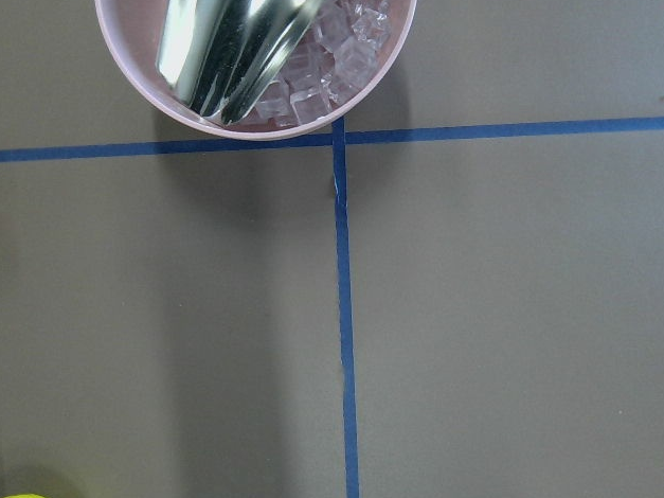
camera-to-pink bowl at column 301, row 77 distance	34 cm.
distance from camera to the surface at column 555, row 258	39 cm.
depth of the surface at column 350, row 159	39 cm.
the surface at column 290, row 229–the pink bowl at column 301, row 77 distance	12 cm.
